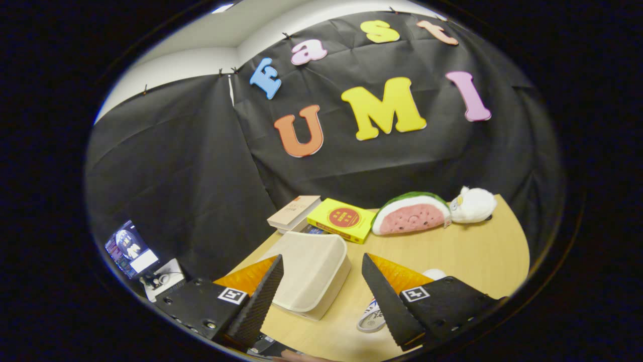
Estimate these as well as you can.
- which is nearer, the watermelon plush at x=410, y=213 or the cream storage box at x=311, y=273
Answer in a sentence.
- The cream storage box is closer to the camera.
- How far off is the beige book at x=294, y=211 from whoever took this picture in mm? Answer in a sentence.
- It's 736mm away.
- Need depth of the yellow book at x=342, y=219 from the camera. Use mm. Tell me briefly.
- Estimated at 629mm.
- whether pixel x=378, y=203 is farther from the viewer than pixel x=362, y=124
- Yes.
- Which would the camera see as farther away: pixel x=425, y=198 or pixel x=200, y=245? Answer in a sentence.
- The farther one is pixel x=200, y=245.
- Could you estimate how far pixel x=425, y=252 is from the camera in mm? Tell me briefly.
- About 393mm.
